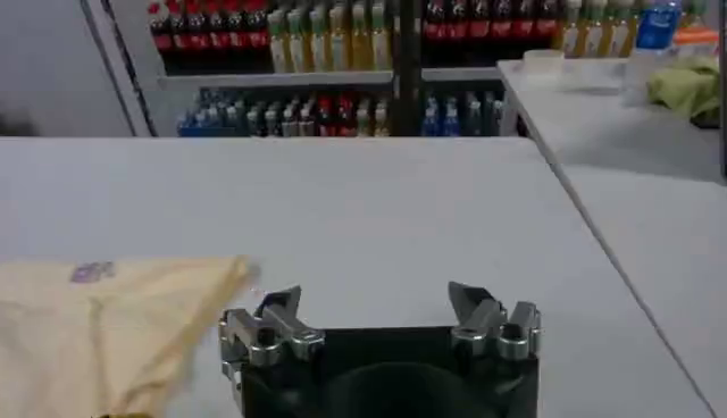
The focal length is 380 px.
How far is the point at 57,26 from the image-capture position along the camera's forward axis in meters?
1.91

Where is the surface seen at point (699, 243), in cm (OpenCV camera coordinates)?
(35.1, 2.9, 39.4)

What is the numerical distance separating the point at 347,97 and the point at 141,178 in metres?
0.99

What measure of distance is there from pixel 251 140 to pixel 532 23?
1.03 metres

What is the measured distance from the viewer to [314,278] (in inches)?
14.76

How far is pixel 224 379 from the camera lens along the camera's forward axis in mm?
286

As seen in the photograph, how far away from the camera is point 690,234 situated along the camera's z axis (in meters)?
0.41

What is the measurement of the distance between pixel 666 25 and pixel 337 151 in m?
0.68

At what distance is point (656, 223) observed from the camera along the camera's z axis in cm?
42.5

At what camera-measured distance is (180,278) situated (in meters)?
0.38

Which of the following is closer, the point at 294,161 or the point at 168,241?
the point at 168,241

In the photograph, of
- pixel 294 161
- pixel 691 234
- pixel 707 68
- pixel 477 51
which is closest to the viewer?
pixel 691 234

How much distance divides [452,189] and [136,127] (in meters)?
2.25

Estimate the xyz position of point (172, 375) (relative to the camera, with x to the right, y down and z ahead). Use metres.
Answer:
(-0.153, 0.124, 0.291)

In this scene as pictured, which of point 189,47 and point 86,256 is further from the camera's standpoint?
point 189,47

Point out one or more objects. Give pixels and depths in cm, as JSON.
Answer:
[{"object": "garment", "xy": [103, 328], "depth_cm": 33.1}]

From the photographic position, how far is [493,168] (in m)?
0.55

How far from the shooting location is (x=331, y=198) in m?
0.50
